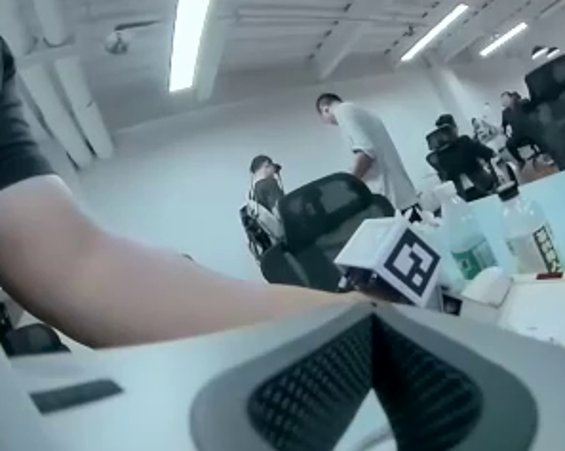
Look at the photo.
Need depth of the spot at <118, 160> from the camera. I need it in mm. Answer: About 2777 mm.
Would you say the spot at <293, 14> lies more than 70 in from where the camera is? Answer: Yes.
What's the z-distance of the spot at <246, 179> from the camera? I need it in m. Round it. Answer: About 3.01 m.
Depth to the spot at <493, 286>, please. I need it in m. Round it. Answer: About 0.31 m.
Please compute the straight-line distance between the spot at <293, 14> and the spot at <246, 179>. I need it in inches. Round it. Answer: About 69 in.
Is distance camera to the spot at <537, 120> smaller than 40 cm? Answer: No.
